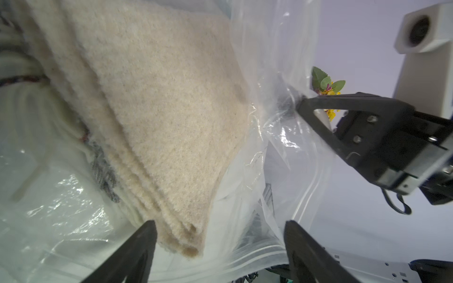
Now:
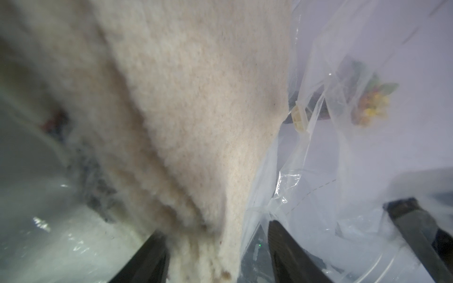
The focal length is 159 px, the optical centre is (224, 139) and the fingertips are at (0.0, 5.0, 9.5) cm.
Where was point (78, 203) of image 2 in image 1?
[96, 189]
